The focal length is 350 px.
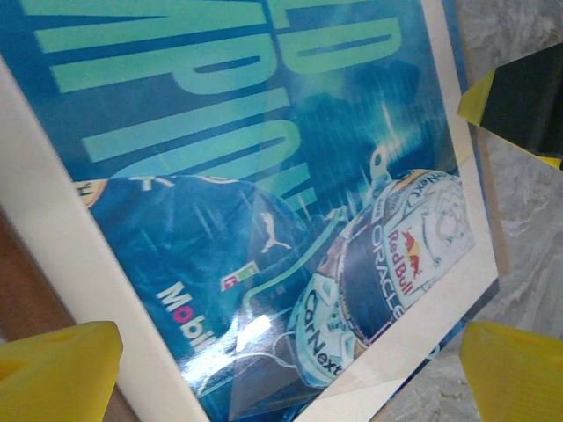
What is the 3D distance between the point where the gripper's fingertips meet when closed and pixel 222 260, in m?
0.092

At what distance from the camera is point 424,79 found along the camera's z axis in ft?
0.846

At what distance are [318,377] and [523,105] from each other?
0.675ft

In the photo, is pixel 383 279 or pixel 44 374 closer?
pixel 44 374

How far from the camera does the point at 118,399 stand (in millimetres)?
153

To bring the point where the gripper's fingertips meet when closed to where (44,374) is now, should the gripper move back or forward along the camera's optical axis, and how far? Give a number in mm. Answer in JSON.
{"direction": "back", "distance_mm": 26}

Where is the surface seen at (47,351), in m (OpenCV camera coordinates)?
(-0.050, 0.030, 0.072)

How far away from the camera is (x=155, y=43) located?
15.4 centimetres

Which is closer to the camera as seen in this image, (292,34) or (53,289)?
(53,289)

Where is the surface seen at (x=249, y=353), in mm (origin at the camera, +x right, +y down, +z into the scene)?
(-20, 78, 190)

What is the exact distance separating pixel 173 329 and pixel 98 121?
100 millimetres

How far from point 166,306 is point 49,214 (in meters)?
0.064

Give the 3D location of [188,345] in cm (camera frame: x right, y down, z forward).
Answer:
(-4.8, 6.7, 17.0)

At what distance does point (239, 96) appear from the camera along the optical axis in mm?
177

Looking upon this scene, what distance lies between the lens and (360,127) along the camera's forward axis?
224 millimetres

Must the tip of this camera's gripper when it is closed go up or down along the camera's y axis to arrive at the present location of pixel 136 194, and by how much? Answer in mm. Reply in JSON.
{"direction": "up", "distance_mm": 42}

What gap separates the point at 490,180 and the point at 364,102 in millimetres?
171

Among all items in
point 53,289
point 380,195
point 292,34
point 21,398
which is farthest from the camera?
point 380,195

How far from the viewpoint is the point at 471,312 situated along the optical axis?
31.2cm

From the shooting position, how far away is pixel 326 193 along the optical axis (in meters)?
0.212

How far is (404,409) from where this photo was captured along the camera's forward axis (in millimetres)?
267

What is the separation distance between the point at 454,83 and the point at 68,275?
0.296 m

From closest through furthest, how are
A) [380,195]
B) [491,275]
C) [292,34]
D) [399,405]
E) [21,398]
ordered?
[21,398] < [292,34] < [380,195] < [399,405] < [491,275]

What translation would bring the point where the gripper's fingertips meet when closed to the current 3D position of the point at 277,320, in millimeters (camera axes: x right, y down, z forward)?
(-6, 28, 105)

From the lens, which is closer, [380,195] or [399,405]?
[380,195]

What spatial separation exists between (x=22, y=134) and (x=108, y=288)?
0.070m

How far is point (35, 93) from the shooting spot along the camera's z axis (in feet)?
0.431
